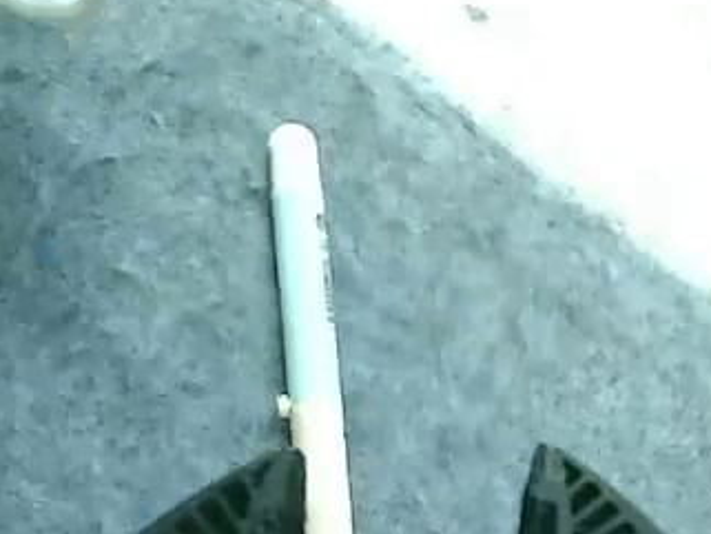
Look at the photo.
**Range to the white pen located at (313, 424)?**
Approx. 22.8 cm

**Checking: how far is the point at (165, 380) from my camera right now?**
Approx. 23.0 cm

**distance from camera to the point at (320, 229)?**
Approx. 23.4 cm

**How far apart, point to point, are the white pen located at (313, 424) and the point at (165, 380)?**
Approx. 3.6 cm

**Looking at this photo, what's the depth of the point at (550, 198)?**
Approx. 24.3 cm

